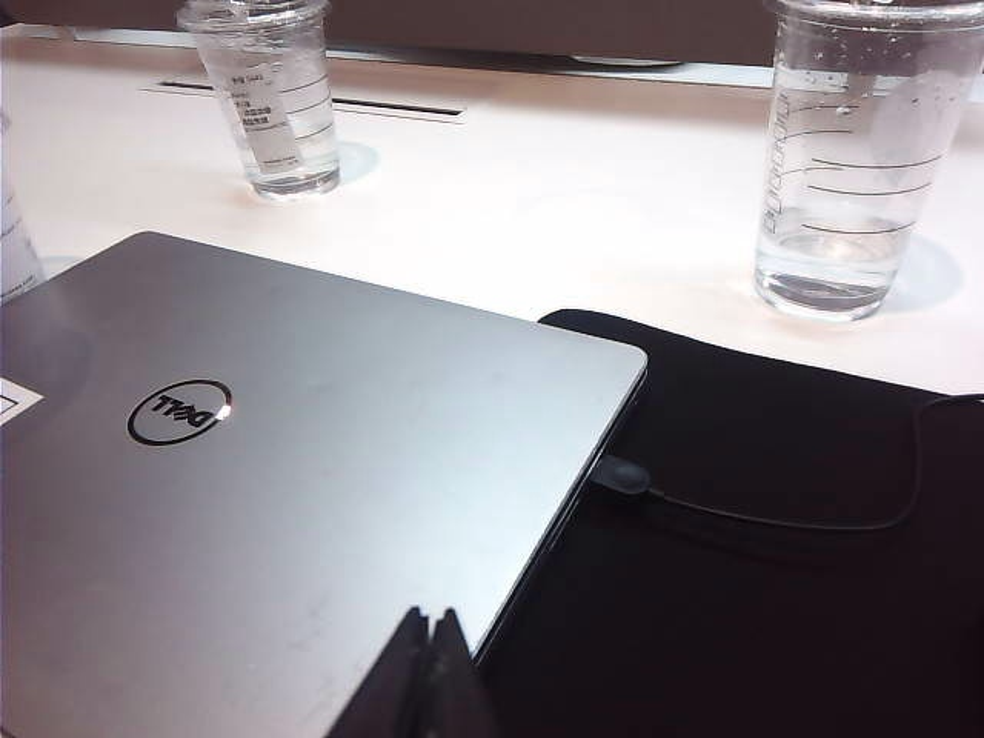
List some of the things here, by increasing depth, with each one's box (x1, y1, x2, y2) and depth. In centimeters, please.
- black desk mat: [483, 311, 984, 738], 21.7 cm
- black USB cable: [589, 394, 984, 534], 24.7 cm
- silver Dell laptop: [0, 234, 646, 738], 24.9 cm
- clear plastic cup: [755, 0, 984, 321], 27.9 cm
- clear plastic cup: [0, 111, 45, 304], 37.0 cm
- clear plastic cup: [177, 0, 340, 198], 44.2 cm

